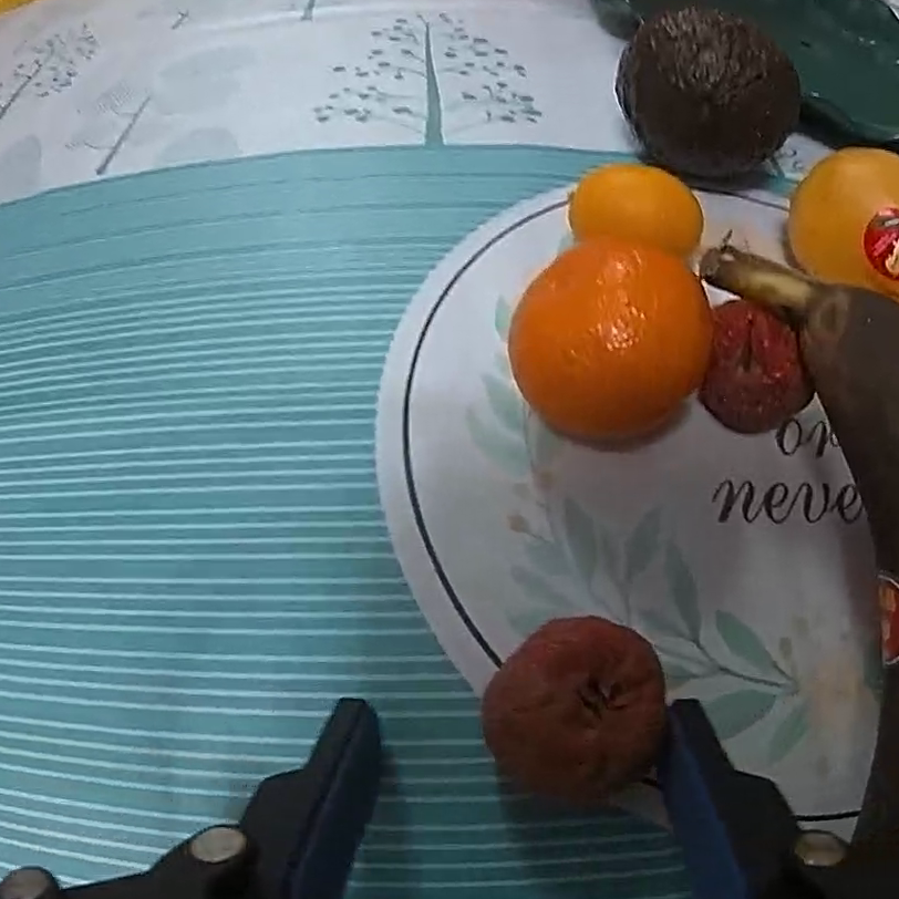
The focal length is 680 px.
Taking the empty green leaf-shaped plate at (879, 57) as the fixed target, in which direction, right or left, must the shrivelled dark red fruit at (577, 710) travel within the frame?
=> right
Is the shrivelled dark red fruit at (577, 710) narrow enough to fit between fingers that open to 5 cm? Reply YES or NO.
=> YES
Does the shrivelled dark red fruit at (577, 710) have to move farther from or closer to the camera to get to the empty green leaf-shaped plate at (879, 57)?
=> farther
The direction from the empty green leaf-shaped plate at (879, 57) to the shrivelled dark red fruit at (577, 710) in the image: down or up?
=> down
